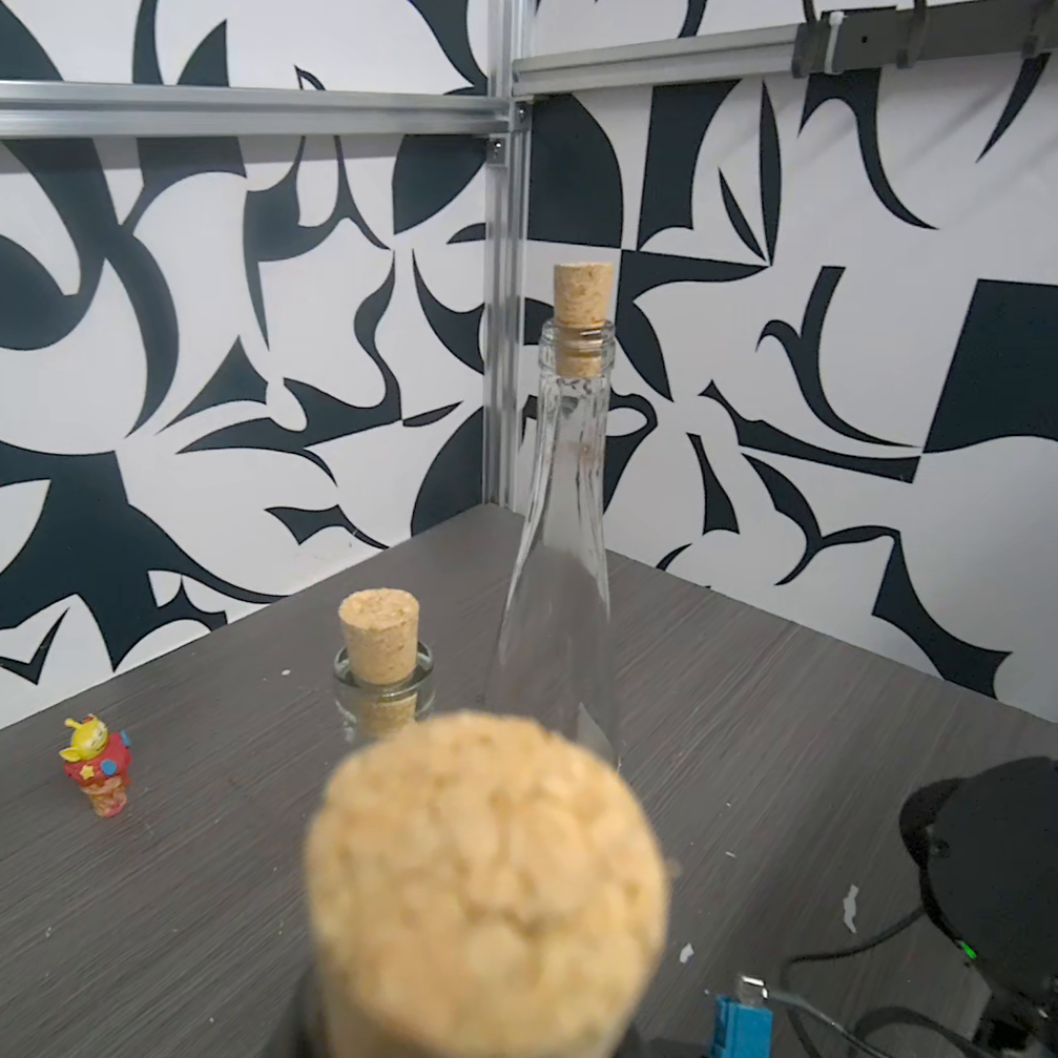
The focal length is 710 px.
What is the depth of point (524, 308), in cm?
86.2
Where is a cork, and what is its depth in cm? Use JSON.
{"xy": [378, 615], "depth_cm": 19.3}
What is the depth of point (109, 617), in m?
0.639
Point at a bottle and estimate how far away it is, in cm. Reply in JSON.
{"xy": [546, 637], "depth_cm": 31.6}
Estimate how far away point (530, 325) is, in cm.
86.5
